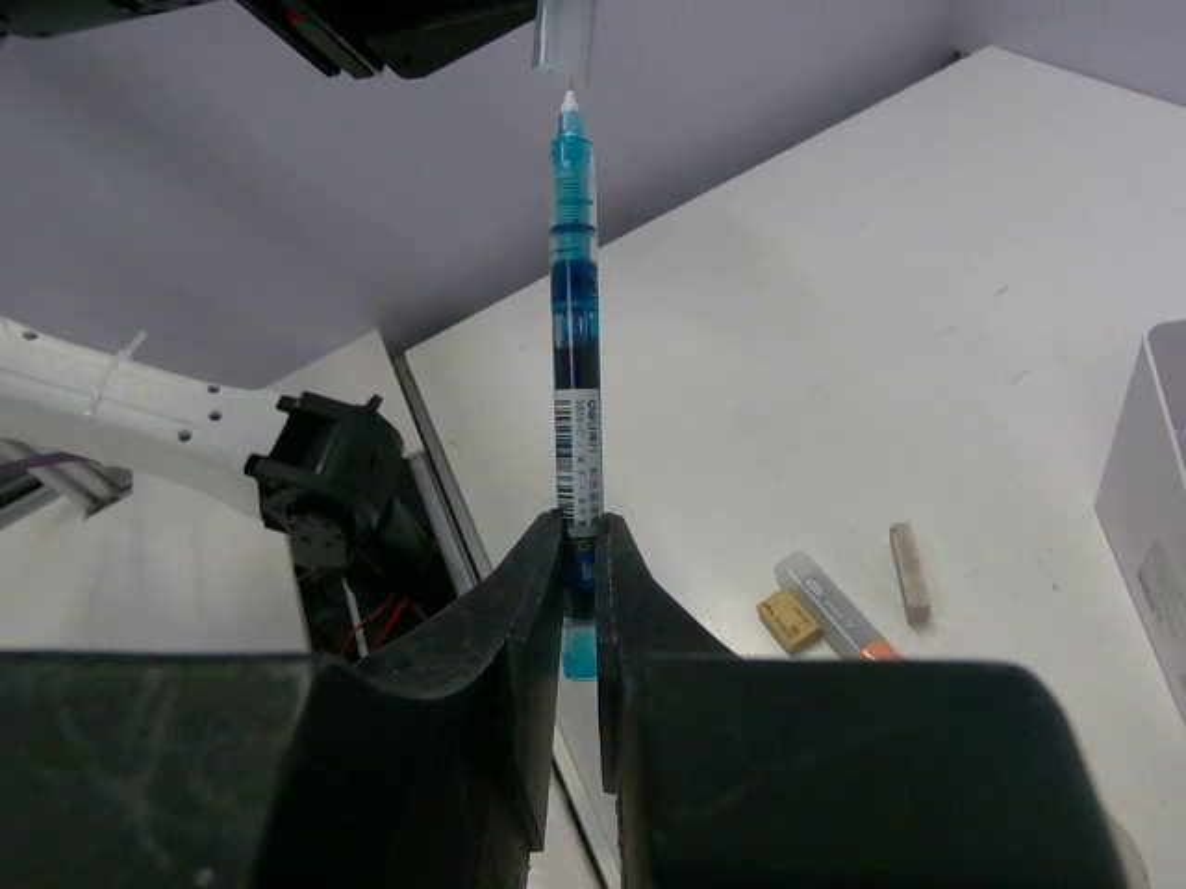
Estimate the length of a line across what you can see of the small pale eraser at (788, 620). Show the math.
Actual size ~ 3.4 cm
Edge pixels: (770, 597), (808, 645)
Size in pixels = sqrt((808 - 770)**2 + (645 - 597)**2) = 61 px
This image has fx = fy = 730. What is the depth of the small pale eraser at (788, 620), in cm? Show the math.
Distance from the camera = focal length * actual size / size in pixels = 730 * 3.4 / 61 = 40.7 cm
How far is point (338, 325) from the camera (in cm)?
72.1
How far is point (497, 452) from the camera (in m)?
0.588
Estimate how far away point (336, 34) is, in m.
0.198
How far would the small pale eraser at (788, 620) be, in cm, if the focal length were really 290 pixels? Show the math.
Distance from the camera = focal length * actual size / size in pixels = 290 * 3.4 / 61 = 16.2 cm
